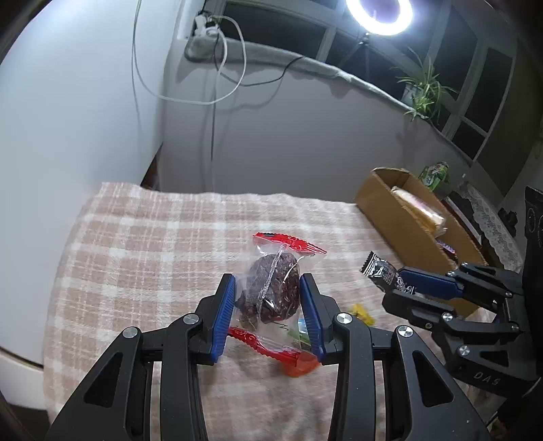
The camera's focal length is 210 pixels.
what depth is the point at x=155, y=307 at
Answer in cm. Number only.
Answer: 13.3
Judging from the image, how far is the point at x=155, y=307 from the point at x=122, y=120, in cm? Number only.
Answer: 28.8
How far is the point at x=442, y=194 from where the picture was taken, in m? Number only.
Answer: 0.752
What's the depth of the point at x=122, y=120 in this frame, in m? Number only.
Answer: 0.237
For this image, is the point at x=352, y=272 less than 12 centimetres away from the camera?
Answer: No
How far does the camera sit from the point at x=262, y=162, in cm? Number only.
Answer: 64.8
